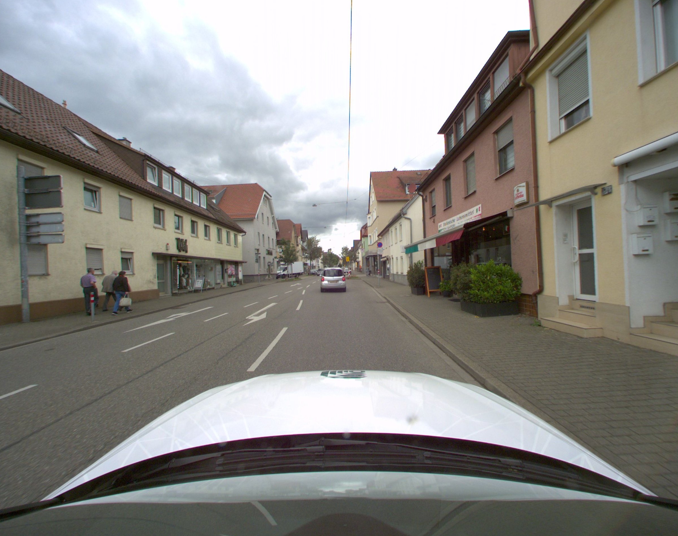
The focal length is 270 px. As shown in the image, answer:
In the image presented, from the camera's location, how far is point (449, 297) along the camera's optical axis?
11.2m

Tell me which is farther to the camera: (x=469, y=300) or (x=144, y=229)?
(x=144, y=229)

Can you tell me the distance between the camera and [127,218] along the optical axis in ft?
45.6

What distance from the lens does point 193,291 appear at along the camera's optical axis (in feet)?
64.8

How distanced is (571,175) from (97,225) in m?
16.6

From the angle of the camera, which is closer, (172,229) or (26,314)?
(26,314)

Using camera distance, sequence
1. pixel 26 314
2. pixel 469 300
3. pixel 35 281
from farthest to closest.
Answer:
pixel 35 281, pixel 26 314, pixel 469 300

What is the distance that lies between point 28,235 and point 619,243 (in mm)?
15388

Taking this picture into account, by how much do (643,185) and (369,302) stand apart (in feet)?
28.9

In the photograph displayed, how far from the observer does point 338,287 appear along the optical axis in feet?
55.5

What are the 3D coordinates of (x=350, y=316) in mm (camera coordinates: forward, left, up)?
(8577, -358, -1510)

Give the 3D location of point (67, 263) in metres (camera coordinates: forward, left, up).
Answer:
(10.60, 10.53, 0.17)

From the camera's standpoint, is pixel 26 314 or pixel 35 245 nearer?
pixel 26 314

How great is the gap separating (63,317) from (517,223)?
15.1 m

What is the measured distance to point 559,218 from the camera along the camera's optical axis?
5813mm

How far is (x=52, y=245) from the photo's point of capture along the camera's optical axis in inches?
395

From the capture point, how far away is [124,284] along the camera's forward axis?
10.7m

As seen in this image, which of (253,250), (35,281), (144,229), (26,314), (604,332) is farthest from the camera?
(253,250)

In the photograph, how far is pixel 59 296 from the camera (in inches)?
401

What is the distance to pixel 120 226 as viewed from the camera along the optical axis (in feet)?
43.7

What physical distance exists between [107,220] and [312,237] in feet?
162

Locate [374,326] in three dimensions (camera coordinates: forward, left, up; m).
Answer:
(7.06, -0.92, -1.50)

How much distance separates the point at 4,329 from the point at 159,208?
32.6 feet
